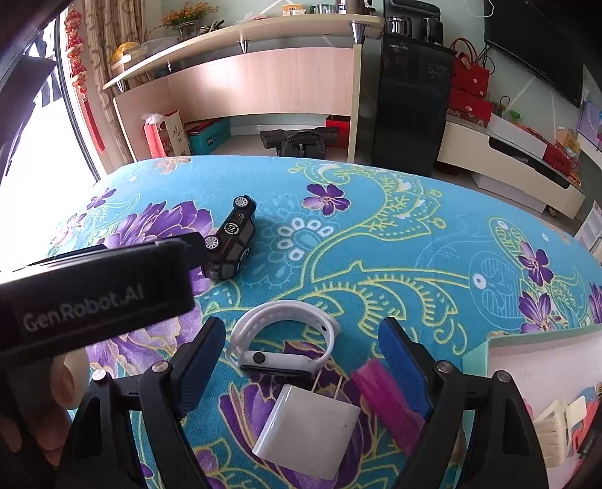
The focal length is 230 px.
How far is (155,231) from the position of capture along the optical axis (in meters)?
0.21

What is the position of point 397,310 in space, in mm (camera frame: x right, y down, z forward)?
(66, 35, 144)

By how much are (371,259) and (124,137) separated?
151.2 centimetres

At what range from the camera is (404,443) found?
87mm

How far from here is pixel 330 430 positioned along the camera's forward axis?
8.5 cm

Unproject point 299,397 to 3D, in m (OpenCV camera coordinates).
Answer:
(0.000, 0.066, 0.096)

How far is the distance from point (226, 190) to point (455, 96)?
4.271 feet

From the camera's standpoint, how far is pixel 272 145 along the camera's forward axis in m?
1.05

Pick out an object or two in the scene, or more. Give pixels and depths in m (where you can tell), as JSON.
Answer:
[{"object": "smooth white watch band", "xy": [283, 339]}, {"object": "fuzzy flowered cloth", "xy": [377, 264], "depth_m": 0.167}]

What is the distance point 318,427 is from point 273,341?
2.47 inches

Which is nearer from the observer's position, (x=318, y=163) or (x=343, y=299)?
(x=343, y=299)

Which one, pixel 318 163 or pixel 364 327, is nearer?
pixel 364 327

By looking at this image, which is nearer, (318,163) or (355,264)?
(355,264)

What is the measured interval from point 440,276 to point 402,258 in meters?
0.04

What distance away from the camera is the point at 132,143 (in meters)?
0.95

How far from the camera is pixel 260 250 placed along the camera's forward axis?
0.18m

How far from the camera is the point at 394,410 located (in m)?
0.10

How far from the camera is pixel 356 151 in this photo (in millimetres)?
1169
